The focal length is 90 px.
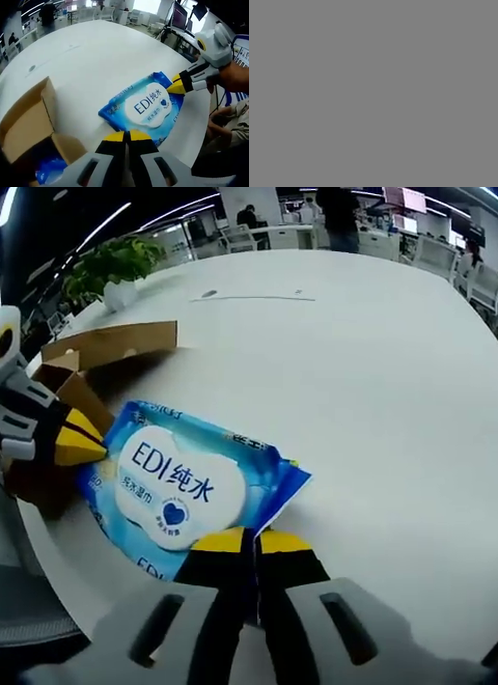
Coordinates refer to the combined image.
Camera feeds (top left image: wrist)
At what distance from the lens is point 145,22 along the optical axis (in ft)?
10.897

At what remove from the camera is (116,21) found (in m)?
2.602

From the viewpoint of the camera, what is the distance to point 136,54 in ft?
1.023

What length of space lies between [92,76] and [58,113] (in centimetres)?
13.0

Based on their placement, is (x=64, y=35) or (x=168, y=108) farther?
(x=64, y=35)

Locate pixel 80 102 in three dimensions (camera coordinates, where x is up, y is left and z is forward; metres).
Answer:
(-0.020, 0.095, 0.176)

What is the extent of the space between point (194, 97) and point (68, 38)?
0.656 m

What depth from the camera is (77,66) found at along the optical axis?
23.7 cm

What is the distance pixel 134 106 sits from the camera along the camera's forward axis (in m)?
0.148

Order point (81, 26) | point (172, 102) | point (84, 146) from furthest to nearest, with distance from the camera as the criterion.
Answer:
1. point (81, 26)
2. point (172, 102)
3. point (84, 146)

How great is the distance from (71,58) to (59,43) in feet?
0.756

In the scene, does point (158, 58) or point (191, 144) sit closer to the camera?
point (191, 144)

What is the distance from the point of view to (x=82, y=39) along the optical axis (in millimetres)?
351

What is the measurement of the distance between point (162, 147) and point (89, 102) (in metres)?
0.180

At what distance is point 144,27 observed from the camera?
336.1cm

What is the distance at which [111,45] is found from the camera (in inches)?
13.01

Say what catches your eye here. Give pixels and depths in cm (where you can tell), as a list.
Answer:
- white table (86, 58): 26.1 cm
- wipes pack (146, 106): 15.1 cm
- shoe box (29, 124)

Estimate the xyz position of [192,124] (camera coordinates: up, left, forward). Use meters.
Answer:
(-0.087, -0.185, 0.178)
